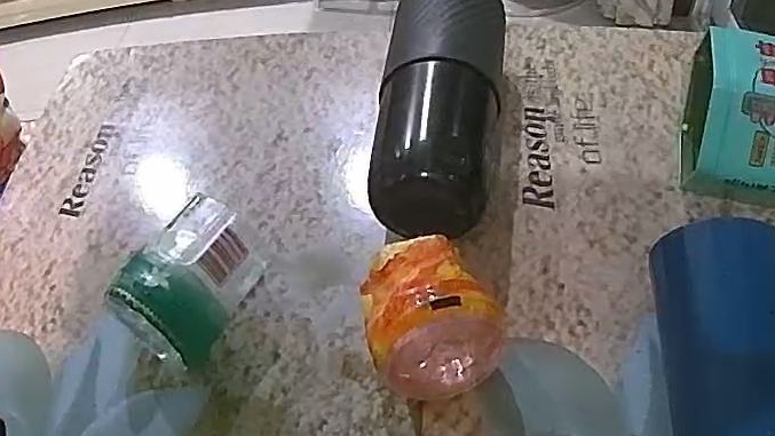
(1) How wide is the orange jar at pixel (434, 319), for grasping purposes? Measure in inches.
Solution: ~2.5 inches
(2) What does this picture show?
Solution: It shows several containers and a teal box on and around a speckled surface printed with the word "Reason", seen from above.
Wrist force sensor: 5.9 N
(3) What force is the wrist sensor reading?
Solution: 5.9 N
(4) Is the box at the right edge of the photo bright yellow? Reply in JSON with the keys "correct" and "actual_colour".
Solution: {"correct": false, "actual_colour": "teal"}
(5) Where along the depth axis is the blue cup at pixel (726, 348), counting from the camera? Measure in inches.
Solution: ~12.4 inches
